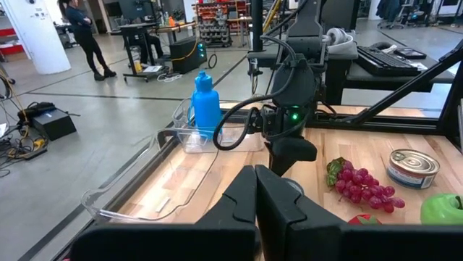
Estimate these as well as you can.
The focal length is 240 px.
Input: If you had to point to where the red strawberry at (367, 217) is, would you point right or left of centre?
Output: right
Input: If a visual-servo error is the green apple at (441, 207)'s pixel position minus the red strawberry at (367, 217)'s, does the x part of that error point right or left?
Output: right
